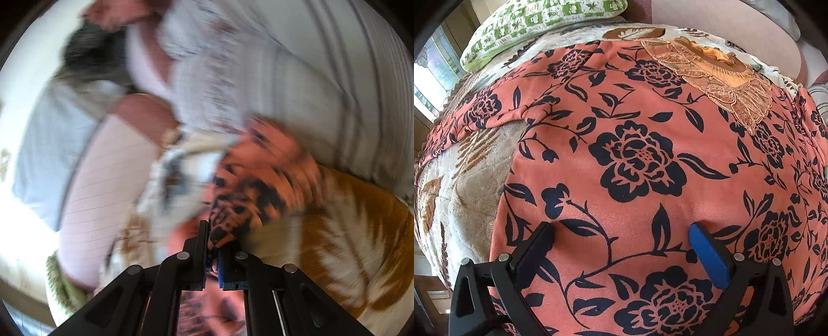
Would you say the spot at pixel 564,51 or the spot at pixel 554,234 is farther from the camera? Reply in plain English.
Of the spot at pixel 564,51 and the spot at pixel 554,234, the one farther from the camera is the spot at pixel 564,51.
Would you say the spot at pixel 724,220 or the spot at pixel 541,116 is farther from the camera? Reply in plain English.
Of the spot at pixel 724,220 and the spot at pixel 541,116, the one farther from the camera is the spot at pixel 541,116.
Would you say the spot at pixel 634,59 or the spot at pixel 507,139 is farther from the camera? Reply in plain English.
Of the spot at pixel 634,59 and the spot at pixel 507,139, the one farther from the camera is the spot at pixel 634,59.
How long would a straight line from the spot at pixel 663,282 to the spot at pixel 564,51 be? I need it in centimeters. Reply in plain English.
From the spot at pixel 663,282 to the spot at pixel 564,51 it is 31.7 centimeters.
